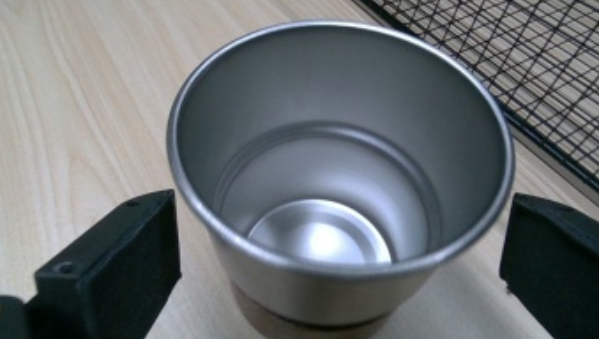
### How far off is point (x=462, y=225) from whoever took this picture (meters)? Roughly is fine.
Roughly 0.10 m.

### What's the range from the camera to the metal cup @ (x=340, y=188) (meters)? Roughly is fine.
Close to 0.15 m.

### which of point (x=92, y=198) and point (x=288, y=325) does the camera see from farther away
Point (x=92, y=198) is farther.

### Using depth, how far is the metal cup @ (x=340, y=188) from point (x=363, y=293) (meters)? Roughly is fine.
Estimated: 0.08 m.

